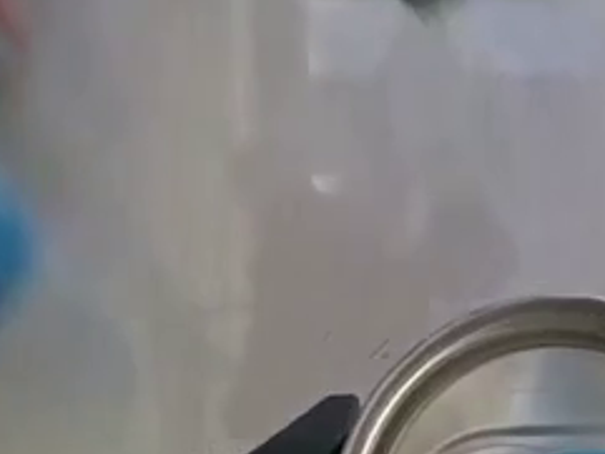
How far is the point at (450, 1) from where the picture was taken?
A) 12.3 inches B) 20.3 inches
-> A) 12.3 inches
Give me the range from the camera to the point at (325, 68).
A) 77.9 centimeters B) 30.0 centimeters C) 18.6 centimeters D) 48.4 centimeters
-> B) 30.0 centimeters
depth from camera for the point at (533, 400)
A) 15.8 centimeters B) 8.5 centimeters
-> B) 8.5 centimeters
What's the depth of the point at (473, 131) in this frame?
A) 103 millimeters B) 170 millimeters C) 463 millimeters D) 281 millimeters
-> D) 281 millimeters
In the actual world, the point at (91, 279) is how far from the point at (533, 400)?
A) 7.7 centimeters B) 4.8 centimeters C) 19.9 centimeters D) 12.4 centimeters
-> C) 19.9 centimeters
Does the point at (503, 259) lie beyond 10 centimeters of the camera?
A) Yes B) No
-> A) Yes
